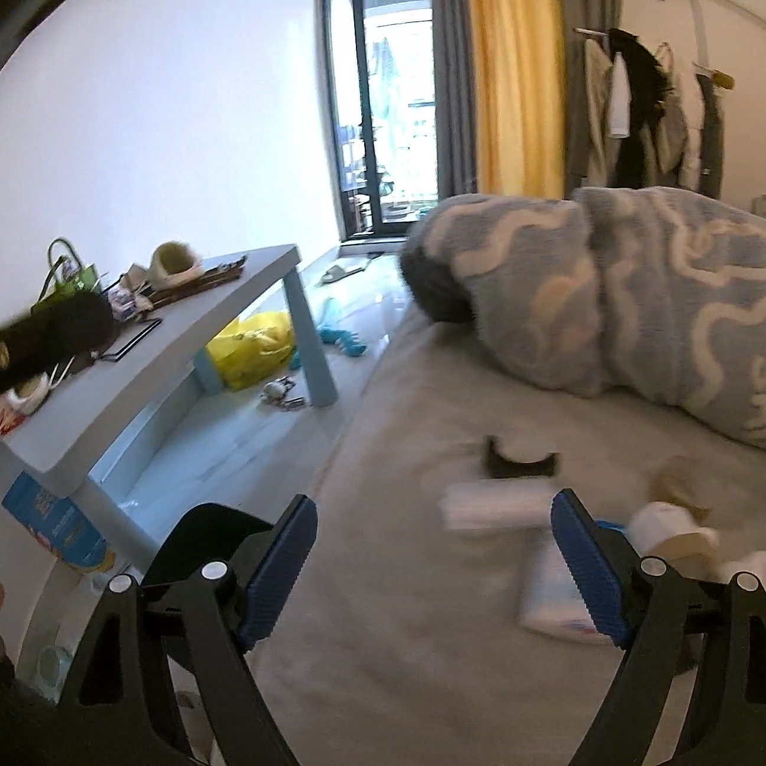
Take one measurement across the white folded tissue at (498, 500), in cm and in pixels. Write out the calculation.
Actual size: about 2.9 cm
Opposite edges: (496, 478), (501, 530)
Size in the image = sqrt((501 - 496)^2 + (530 - 478)^2) = 52 px
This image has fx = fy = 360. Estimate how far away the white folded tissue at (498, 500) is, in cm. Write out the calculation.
Depth = focal length * actual size / size in the image = 360 * 2.9 / 52 = 20.1 cm
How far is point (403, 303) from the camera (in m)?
1.509
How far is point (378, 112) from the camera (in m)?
1.706
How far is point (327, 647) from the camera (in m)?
0.151
